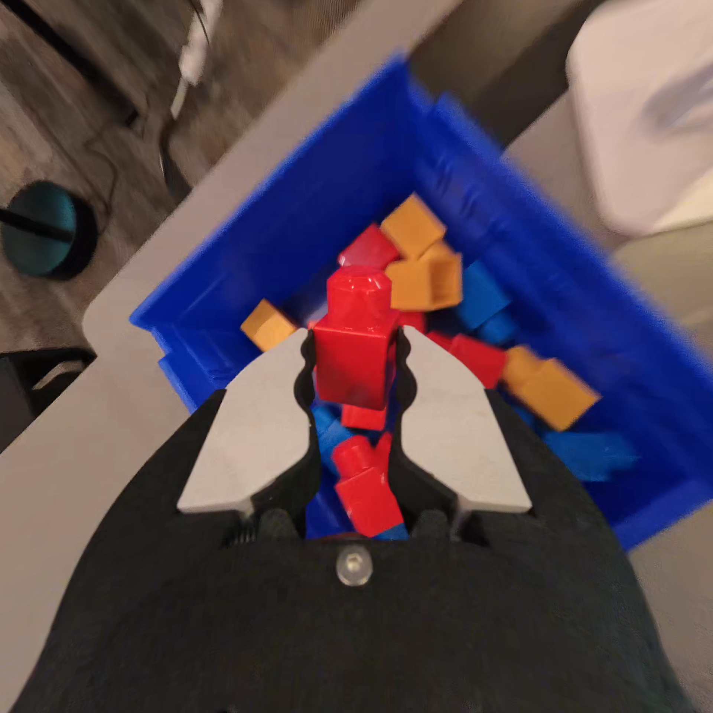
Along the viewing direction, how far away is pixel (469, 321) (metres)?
Depth: 0.211m.
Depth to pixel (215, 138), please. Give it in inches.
Depth: 43.8in.
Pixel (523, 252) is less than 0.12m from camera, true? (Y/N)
N.
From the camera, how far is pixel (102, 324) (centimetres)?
I'd say 31.3cm.
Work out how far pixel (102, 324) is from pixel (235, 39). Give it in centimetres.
Estimated: 139.8cm.
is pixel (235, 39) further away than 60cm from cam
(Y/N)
Y.
